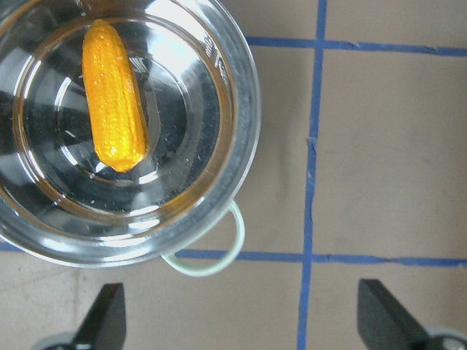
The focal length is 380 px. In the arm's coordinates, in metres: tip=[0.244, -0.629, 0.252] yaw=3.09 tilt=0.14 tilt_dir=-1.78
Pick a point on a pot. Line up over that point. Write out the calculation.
Pot: pixel (251, 117)
Going straight down, the gripper lands at: (217, 215)
Error right in the image ~ 0.022 m
Error up in the image ~ 0.090 m
Image right, in the arm's axes = (cos(yaw), sin(yaw)) = (cos(3.09), sin(3.09)) = (-0.999, 0.052)
Image up, in the arm's axes = (-sin(yaw), cos(yaw)) = (-0.052, -0.999)
Move = error right * image right + error up * image up = 0.022 * (-0.999, 0.052) + 0.090 * (-0.052, -0.999) = (-0.027, -0.089) m
Target = tip + move = (0.244, -0.629) + (-0.027, -0.089) = (0.217, -0.718) m
Distance to move = sqrt((-0.027)**2 + (-0.089)**2) = 0.093 m
Lined up to begin with (within 0.02 m)? 0.093 >= 0.02, so no
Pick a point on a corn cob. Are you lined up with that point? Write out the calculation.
Corn cob: pixel (111, 96)
Going straight down, the gripper lands at: (217, 215)
Error right in the image ~ -0.092 m
Error up in the image ~ 0.114 m
Image right, in the arm's axes = (cos(yaw), sin(yaw)) = (cos(3.09), sin(3.09)) = (-0.999, 0.052)
Image up, in the arm's axes = (-sin(yaw), cos(yaw)) = (-0.052, -0.999)
Move = error right * image right + error up * image up = -0.092 * (-0.999, 0.052) + 0.114 * (-0.052, -0.999) = (0.086, -0.119) m
Target = tip + move = (0.244, -0.629) + (0.086, -0.119) = (0.330, -0.748) m
Distance to move = sqrt(0.086**2 + (-0.119)**2) = 0.147 m
Lined up (within 0.02 m)? 0.147 >= 0.02, so no
